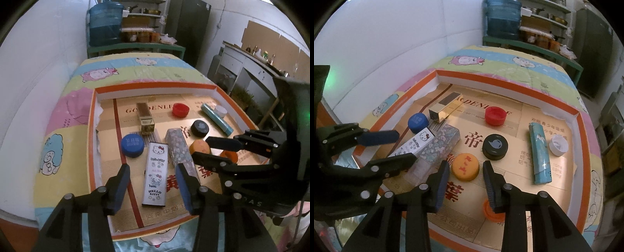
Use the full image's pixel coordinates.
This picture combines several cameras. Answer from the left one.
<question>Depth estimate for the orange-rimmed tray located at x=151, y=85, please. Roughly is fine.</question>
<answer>22 cm</answer>
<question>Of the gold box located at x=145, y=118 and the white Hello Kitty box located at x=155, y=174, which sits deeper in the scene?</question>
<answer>the gold box</answer>
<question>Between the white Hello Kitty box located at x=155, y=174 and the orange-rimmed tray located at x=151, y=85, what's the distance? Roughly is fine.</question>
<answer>17 cm</answer>
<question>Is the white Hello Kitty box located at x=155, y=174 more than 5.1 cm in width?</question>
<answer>no</answer>
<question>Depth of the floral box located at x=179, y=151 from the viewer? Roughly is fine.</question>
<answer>14 cm</answer>
